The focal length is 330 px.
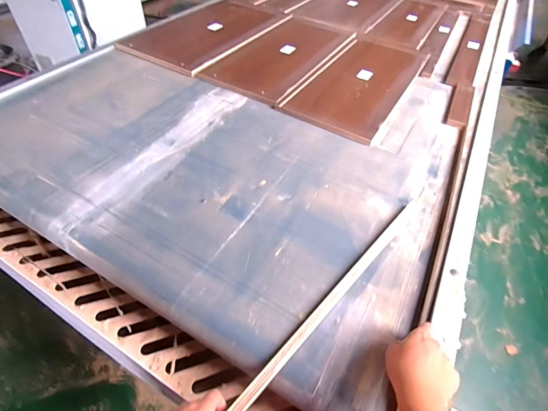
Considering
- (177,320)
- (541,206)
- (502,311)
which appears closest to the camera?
(177,320)

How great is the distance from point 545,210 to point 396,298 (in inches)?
91.11

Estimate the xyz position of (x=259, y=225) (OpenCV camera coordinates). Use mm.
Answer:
(-32, 44, 731)

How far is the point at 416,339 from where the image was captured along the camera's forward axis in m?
0.494

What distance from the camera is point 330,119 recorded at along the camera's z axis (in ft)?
3.294

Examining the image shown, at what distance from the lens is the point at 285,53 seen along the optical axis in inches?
51.07

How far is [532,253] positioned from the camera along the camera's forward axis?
2.030 meters

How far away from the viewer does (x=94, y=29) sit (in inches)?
91.30

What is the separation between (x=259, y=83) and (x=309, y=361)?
2.914ft

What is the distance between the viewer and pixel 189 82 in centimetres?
112.3

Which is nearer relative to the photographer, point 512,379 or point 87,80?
point 87,80

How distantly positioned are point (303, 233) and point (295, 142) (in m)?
0.311

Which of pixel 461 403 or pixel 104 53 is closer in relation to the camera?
pixel 104 53

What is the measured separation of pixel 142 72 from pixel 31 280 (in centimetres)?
73.9

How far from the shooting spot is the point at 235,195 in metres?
0.793

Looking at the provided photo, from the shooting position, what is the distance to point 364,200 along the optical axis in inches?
31.47

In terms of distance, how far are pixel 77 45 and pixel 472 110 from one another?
250.3 centimetres

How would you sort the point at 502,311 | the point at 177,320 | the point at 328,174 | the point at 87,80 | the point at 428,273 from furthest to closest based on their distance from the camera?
1. the point at 502,311
2. the point at 87,80
3. the point at 328,174
4. the point at 428,273
5. the point at 177,320

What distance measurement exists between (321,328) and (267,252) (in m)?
0.182

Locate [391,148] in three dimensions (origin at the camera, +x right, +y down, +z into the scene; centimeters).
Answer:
(33.6, -16.4, 94.7)

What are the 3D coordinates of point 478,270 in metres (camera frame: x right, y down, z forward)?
(1.156, 0.365, 1.905)

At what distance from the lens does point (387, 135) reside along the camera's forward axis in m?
0.999

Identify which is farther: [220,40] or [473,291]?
[473,291]
